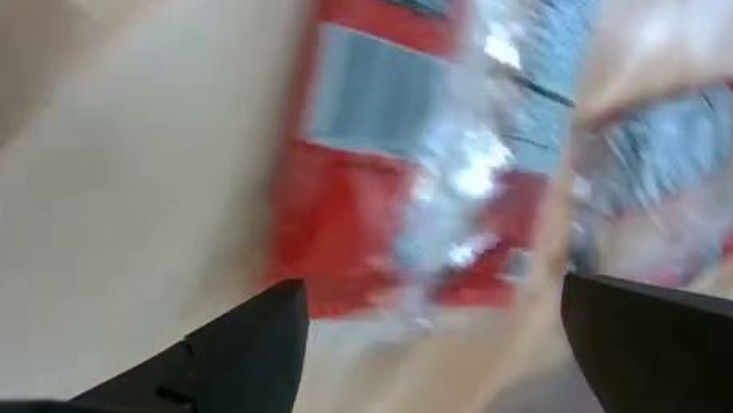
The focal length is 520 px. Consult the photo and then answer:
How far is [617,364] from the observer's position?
84 mm

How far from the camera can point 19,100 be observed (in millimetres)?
113

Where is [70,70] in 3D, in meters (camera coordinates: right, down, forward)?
(-0.066, -0.030, 0.117)

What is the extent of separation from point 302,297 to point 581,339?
5.6 cm

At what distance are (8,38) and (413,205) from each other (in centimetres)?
10.9

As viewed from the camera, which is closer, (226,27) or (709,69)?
(226,27)

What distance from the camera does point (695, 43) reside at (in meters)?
0.249

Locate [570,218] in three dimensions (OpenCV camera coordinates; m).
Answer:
(0.092, 0.005, 0.227)

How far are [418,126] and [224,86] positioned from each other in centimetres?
5.6

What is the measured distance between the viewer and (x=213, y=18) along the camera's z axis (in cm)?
13.3

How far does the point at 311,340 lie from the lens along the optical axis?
0.170 metres

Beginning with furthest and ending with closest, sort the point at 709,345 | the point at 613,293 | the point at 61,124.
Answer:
the point at 61,124, the point at 613,293, the point at 709,345

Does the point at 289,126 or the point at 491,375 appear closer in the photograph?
the point at 289,126

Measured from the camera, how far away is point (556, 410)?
264 millimetres

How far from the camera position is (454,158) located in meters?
0.166

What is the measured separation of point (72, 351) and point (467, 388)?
156mm

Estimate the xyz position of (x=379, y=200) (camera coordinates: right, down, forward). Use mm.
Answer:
(4, -2, 154)

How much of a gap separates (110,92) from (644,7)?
0.216m

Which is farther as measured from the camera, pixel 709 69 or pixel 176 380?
pixel 709 69

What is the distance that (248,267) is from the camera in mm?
151

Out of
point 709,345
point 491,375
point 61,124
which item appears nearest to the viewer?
point 709,345

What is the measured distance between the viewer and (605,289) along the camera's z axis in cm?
8.9

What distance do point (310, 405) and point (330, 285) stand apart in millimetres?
51
